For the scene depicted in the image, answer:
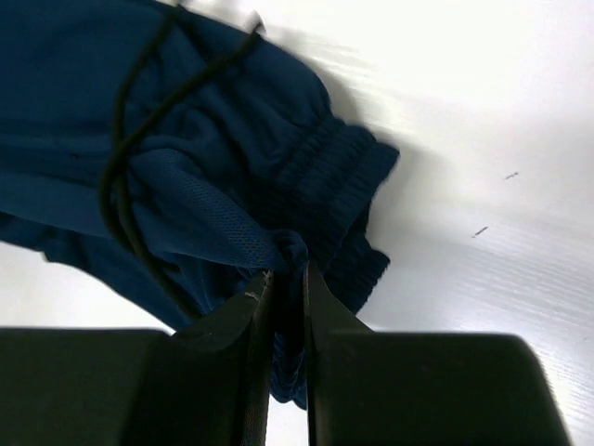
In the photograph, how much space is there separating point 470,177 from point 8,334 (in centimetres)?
22.2

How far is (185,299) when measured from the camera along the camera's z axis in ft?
0.627

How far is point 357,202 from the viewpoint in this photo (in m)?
0.182

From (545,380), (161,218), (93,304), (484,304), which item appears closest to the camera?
(545,380)

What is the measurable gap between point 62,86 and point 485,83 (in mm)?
272

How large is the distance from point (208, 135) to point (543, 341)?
0.759 ft

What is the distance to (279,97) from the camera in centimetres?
20.7

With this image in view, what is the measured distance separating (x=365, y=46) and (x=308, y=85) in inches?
1.86

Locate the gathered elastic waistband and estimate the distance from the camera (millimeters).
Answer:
(329, 167), 187 millimeters

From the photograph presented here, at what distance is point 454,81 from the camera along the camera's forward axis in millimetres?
207

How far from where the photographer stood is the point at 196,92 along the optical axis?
21.5 cm

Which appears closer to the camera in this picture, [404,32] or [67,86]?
[404,32]

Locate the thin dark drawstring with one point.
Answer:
(121, 187)

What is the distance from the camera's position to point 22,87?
0.834 feet

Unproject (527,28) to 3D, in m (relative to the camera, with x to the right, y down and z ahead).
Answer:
(0.118, -0.102, 0.192)

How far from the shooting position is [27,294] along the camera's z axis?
0.355m

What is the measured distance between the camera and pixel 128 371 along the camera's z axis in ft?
0.108

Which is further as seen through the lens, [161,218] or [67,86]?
[67,86]

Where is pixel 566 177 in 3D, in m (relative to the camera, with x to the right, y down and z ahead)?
(0.144, -0.023, 0.199)
